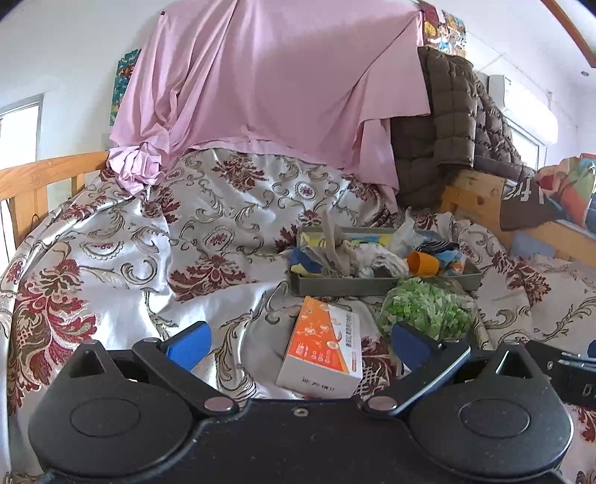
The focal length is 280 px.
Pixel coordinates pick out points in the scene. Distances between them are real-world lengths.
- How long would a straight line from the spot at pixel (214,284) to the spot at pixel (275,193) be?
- 0.362 meters
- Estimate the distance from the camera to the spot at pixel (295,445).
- 0.048 meters
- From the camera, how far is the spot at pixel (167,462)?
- 0.038 meters
